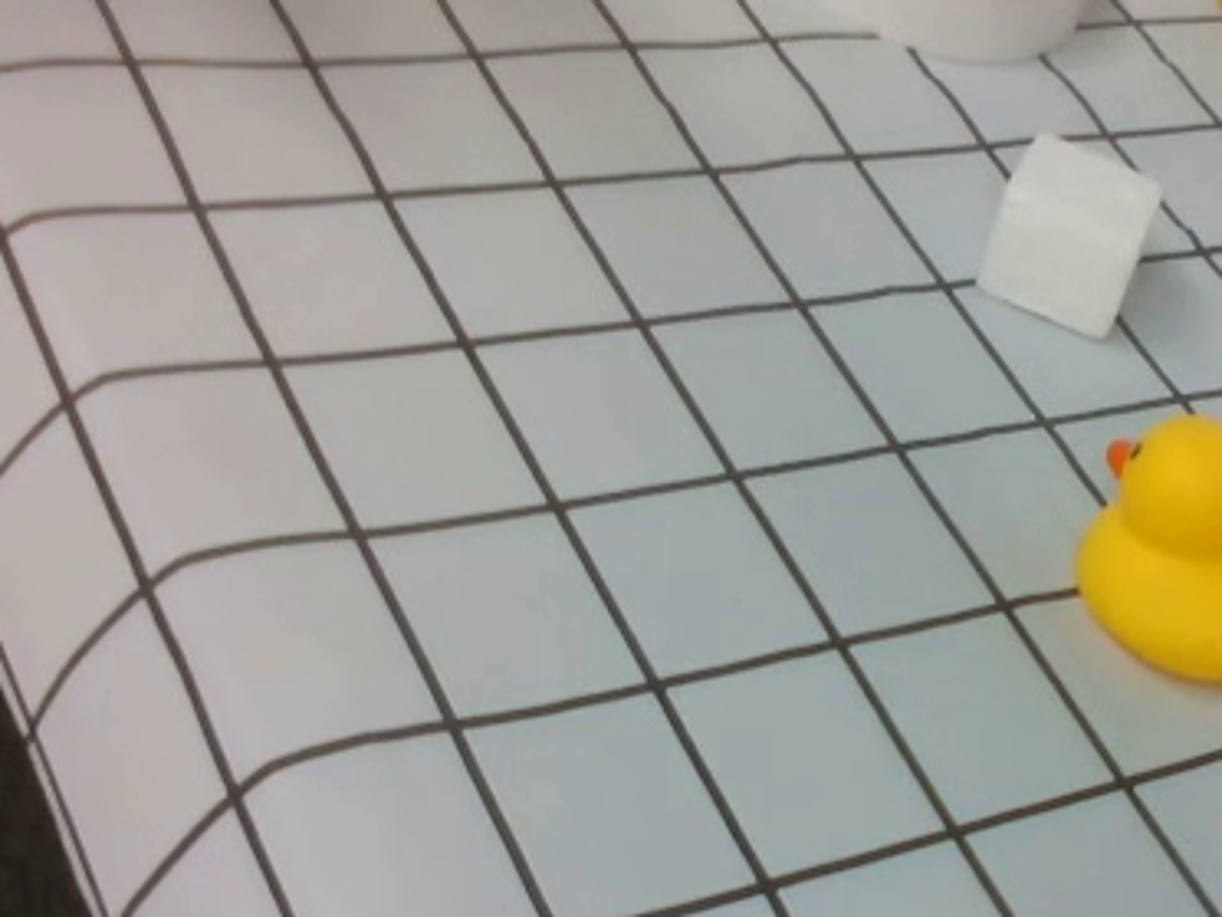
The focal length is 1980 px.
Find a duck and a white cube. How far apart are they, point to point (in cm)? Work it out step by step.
Duck: at (1194, 553), depth ≈ 40.1 cm
White cube: at (1069, 235), depth ≈ 46.2 cm
Difference across the image ≈ 8.3 cm
Depth difference = 46.2 − 40.1 = 6.1 cm
Total distance = √(difference across the image² + depth difference²) = √(8.3² + 6.1²) = 10.3 cm
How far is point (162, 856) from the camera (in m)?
0.339
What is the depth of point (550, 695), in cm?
36.4
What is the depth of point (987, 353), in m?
0.463
